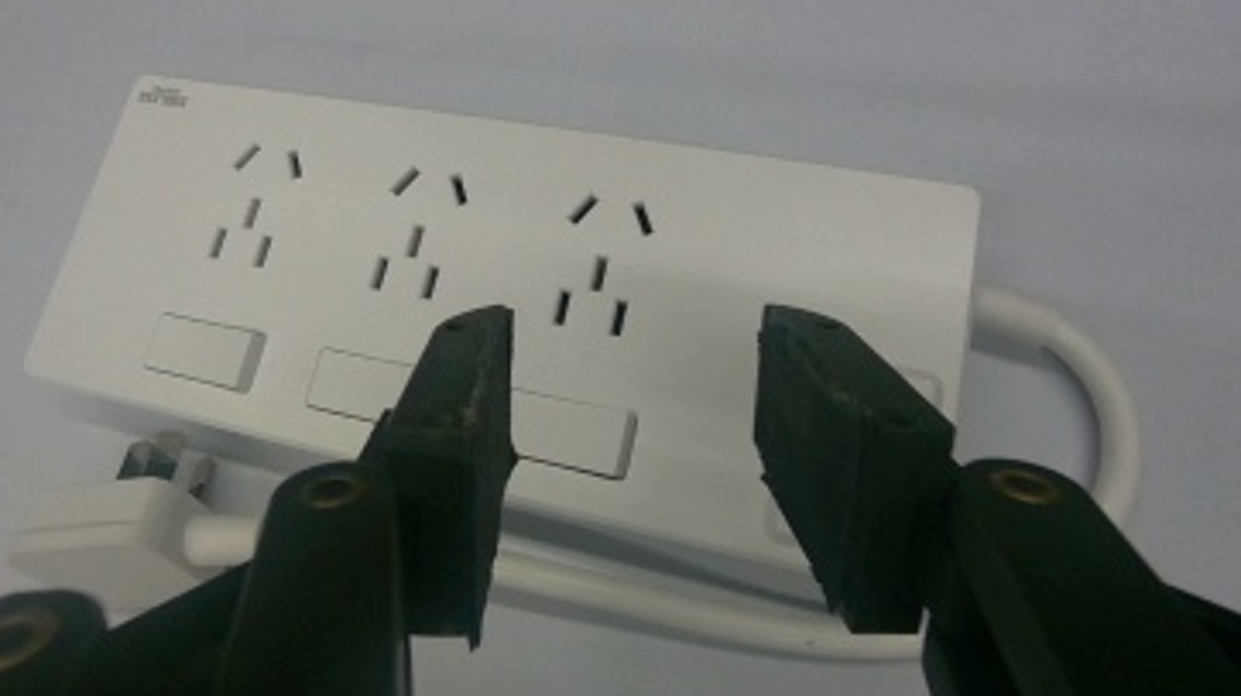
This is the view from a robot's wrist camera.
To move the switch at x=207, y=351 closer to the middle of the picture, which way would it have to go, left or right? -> right
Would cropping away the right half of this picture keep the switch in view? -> yes
